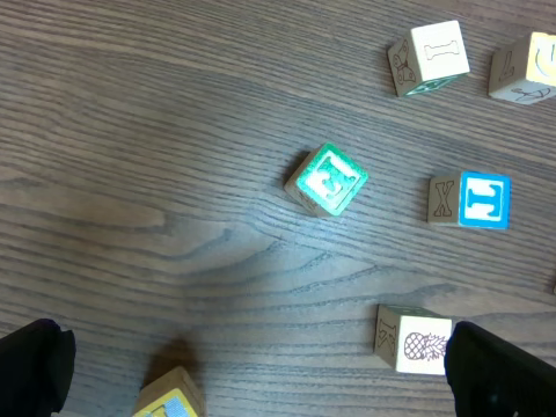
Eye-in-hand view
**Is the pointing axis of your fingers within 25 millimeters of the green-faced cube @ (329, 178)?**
no

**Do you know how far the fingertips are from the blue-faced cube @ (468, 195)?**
174 millimeters

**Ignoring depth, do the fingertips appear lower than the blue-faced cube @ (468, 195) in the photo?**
yes

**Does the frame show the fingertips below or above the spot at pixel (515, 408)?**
above

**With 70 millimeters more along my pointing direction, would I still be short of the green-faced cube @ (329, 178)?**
yes

